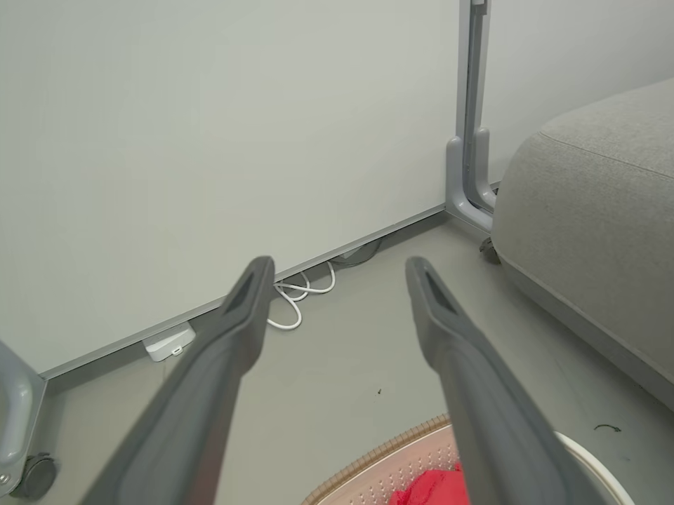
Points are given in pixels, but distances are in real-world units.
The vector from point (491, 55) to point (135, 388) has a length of 0.98 m.
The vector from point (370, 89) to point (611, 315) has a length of 0.52 m.
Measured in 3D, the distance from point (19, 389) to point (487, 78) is 1.07 m.
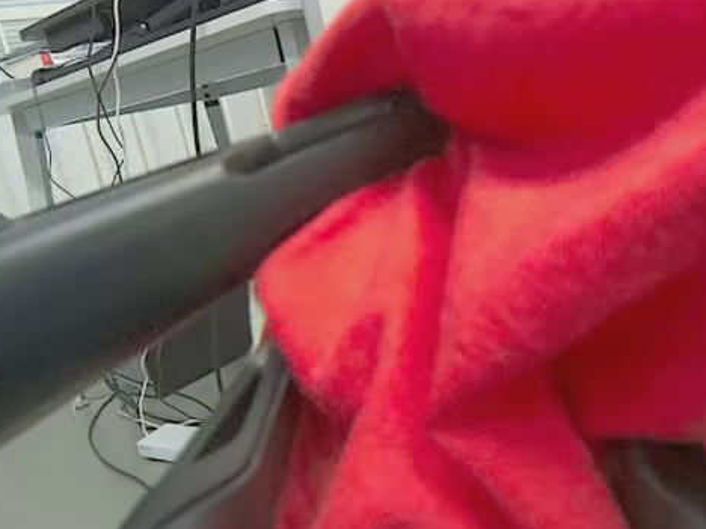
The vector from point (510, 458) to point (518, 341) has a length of 0.01 m.
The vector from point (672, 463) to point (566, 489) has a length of 0.02 m.
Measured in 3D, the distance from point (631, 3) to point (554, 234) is 0.02 m.
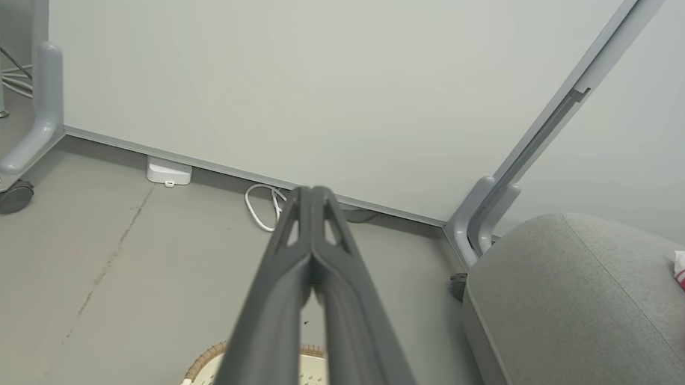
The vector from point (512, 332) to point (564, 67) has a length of 0.53 m.
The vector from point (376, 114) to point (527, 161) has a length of 0.40 m.
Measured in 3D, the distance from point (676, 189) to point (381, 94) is 0.87 m.
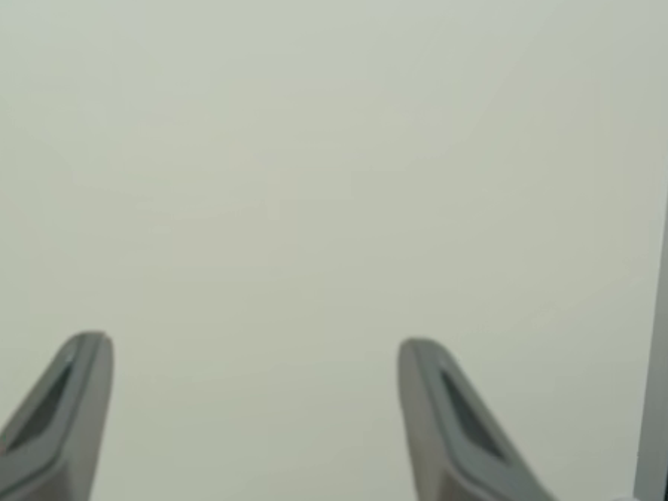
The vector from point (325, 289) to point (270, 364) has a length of 0.09 m.
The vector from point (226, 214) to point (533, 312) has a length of 0.29 m.
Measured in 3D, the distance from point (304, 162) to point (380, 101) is 0.08 m.
